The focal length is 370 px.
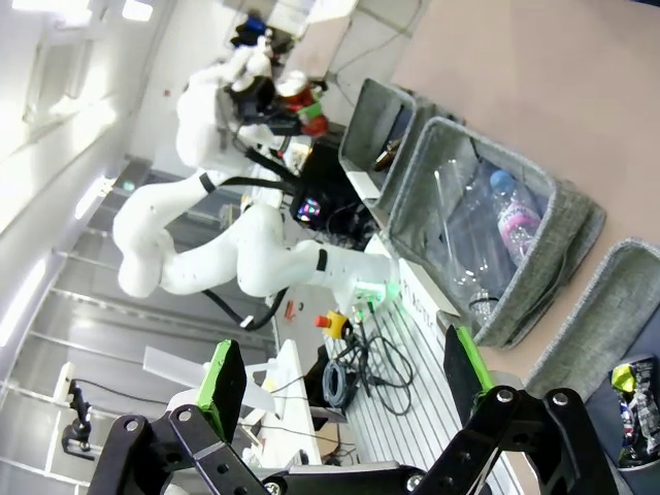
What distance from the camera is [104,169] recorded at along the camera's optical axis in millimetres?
4156

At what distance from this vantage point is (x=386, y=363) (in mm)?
830

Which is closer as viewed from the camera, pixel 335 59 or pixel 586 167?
pixel 586 167

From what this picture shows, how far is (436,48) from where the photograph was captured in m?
0.758

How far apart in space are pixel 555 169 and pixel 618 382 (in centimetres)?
28.4

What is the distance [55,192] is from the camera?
2988 mm

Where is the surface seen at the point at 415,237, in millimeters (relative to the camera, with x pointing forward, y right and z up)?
(603, 131, 28)

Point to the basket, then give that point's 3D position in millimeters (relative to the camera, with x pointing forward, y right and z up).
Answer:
[608,310], at (277, 251, -52)

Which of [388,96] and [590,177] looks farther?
[388,96]

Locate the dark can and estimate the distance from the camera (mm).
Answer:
(639,396), 238 mm

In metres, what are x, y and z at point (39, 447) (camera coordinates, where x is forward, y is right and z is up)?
(1.909, -2.234, -1.454)

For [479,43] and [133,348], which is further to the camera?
[133,348]

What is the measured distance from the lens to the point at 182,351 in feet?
11.416

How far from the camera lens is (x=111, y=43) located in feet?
9.744

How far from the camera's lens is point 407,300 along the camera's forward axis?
22.53 inches

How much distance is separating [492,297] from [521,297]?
64 mm

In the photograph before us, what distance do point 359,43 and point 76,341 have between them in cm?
332.1

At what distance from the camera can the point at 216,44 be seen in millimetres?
4316

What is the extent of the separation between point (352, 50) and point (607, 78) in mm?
1529
